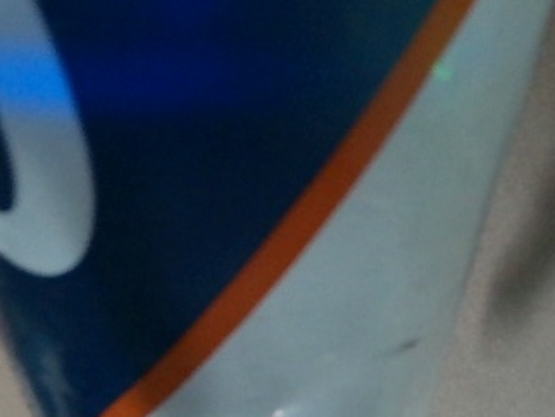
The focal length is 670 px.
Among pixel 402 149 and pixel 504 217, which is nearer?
pixel 402 149

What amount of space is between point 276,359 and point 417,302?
1.6 cm

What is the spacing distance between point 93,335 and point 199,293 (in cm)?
1.4

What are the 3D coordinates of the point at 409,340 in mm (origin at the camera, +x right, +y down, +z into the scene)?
(15, 15, 74)

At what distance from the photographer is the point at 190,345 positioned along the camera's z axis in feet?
0.213

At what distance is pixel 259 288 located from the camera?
6.0 centimetres

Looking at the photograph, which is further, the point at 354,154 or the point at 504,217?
the point at 504,217

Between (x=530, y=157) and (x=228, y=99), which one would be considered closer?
(x=228, y=99)

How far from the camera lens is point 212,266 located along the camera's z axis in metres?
0.059

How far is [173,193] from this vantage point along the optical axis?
0.054 meters

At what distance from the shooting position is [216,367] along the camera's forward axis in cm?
6.7

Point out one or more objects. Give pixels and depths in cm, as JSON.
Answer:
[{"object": "can", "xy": [255, 240], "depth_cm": 5.7}]

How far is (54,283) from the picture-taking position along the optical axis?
6.3 centimetres

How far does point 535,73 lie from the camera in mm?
118

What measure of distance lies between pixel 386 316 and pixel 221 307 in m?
0.018

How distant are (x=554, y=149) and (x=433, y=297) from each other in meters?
0.068

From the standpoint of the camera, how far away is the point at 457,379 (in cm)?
17.2

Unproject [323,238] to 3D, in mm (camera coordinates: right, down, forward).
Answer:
(4, 3, 58)
